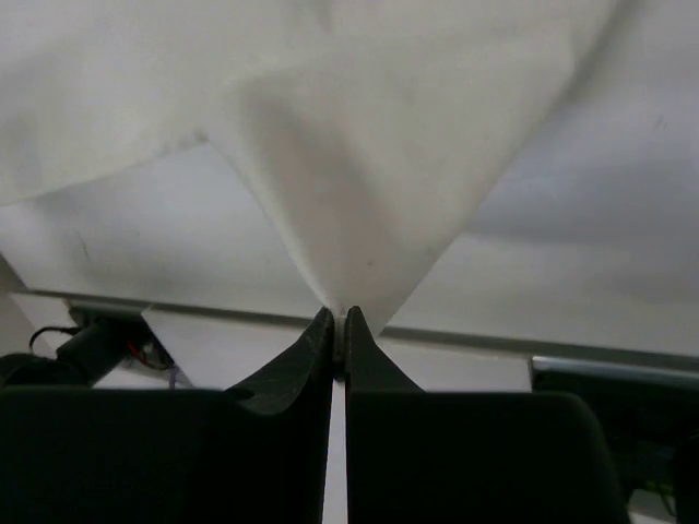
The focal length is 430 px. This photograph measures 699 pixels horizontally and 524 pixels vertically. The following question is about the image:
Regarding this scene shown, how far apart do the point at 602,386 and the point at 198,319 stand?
348 millimetres

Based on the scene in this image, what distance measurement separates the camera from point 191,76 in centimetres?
25.7

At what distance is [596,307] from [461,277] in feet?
0.234

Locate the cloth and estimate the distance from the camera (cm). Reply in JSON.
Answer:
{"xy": [360, 164], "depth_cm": 21.6}

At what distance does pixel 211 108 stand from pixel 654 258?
0.816 ft

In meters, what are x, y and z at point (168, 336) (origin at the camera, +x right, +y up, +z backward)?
(-0.214, -0.087, -0.478)

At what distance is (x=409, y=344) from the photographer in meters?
0.295

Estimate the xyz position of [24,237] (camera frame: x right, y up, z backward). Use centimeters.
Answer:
(-43.3, 2.8, -54.8)

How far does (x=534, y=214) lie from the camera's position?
0.207m

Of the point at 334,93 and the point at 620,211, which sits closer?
the point at 620,211

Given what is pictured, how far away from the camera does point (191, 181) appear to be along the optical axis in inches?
12.55

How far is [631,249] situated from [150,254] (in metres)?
0.393

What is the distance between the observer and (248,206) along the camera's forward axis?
0.302 metres

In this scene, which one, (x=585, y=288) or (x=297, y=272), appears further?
(x=297, y=272)

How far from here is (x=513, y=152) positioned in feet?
0.635

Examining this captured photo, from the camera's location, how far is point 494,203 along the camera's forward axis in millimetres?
214

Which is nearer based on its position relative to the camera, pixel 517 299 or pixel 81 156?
pixel 517 299

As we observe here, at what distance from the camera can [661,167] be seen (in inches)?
6.77
